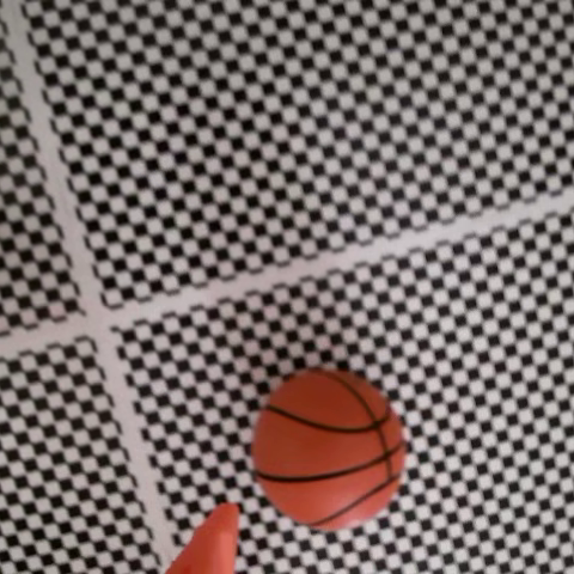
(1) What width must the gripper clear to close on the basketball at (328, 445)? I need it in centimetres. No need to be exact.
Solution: 6 centimetres
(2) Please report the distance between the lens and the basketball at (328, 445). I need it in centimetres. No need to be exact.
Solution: 16 centimetres
